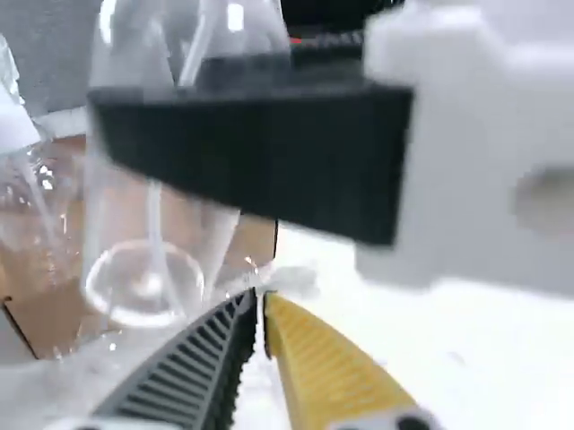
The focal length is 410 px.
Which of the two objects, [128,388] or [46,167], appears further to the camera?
[46,167]

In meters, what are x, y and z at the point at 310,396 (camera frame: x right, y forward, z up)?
(0.007, 0.087, -0.040)

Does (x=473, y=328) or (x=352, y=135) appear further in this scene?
(x=473, y=328)

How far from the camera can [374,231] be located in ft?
0.201

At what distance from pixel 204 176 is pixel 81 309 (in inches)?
6.96

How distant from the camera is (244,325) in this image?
0.114 metres

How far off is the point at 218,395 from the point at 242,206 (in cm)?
4.6

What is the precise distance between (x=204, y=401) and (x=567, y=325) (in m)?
0.250

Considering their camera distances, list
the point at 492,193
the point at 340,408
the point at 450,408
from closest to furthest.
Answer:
the point at 492,193 < the point at 340,408 < the point at 450,408

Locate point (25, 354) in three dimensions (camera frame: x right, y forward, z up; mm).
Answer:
(-125, 200, -71)

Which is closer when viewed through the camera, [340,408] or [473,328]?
[340,408]

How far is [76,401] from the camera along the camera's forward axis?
0.608 feet

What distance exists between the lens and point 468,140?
0.051 meters

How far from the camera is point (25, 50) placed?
0.338 m

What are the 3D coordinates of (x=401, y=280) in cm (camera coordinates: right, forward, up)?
(1.9, 6.5, -1.1)

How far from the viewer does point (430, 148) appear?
5.3 cm

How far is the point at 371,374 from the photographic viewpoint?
9.2 centimetres

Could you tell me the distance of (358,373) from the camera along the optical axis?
0.093m

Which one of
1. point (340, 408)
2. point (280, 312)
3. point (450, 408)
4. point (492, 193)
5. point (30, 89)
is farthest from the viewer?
point (30, 89)

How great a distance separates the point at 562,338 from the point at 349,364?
209mm

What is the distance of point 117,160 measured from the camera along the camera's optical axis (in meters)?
0.072
